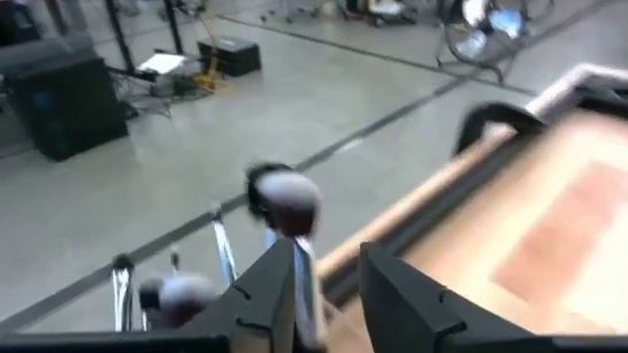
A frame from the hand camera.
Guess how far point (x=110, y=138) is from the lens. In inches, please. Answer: 84.9 in
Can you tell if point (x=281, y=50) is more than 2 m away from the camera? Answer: Yep
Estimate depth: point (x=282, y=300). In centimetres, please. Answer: 7.3 cm
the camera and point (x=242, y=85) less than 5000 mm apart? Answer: Yep
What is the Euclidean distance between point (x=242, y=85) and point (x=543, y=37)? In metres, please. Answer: 2.725 m
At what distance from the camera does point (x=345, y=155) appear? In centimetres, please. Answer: 197.4 cm
